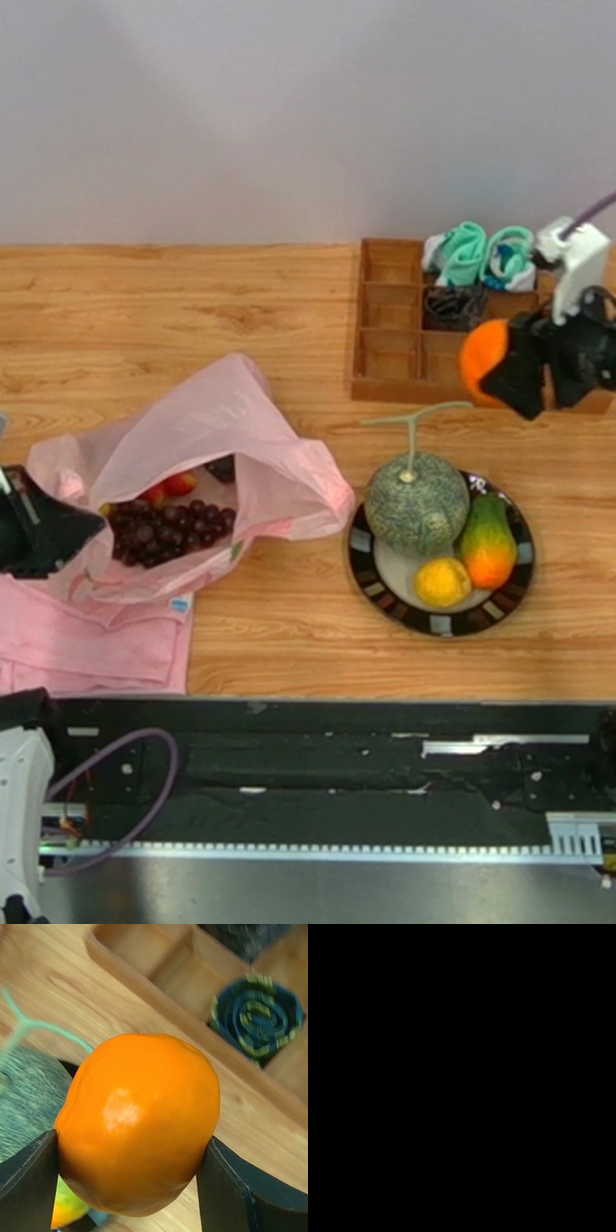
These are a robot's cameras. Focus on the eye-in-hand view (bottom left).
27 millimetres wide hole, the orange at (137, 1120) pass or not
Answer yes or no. No
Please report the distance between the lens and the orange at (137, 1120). 11.6 centimetres
